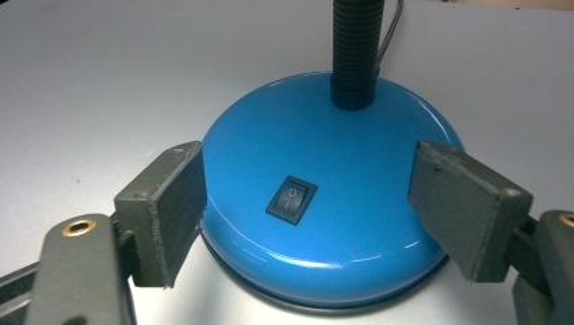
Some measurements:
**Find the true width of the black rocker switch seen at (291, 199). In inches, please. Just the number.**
0.6

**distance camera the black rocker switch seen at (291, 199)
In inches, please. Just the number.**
5.0

